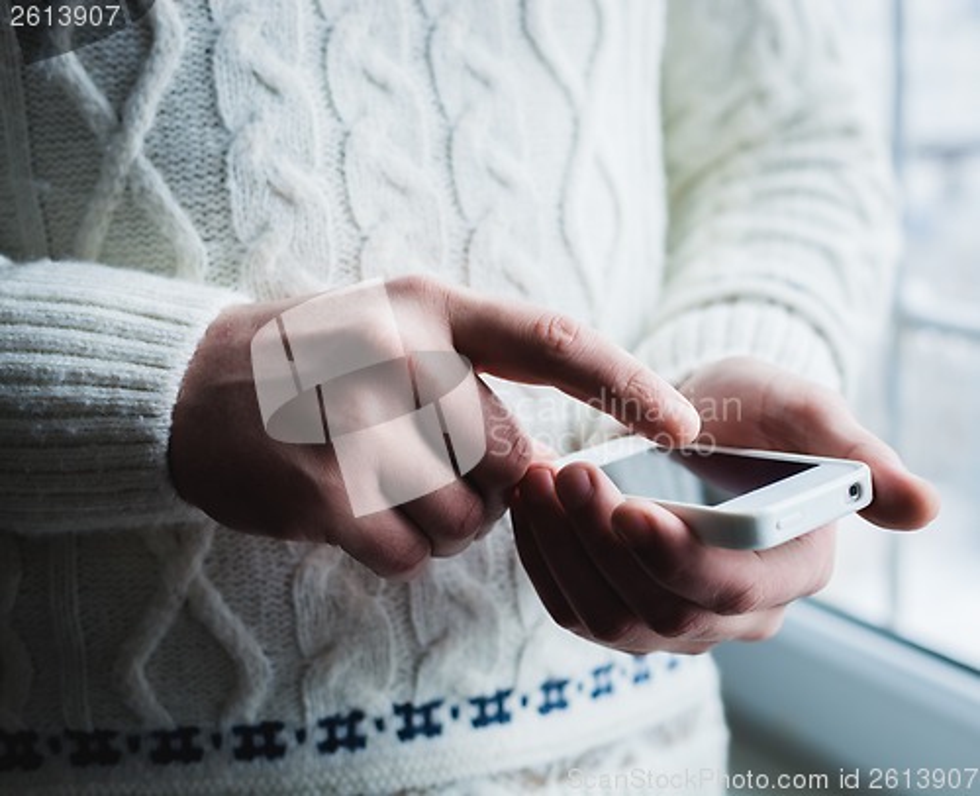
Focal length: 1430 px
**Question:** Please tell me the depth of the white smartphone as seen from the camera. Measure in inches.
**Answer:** 19.5 inches.

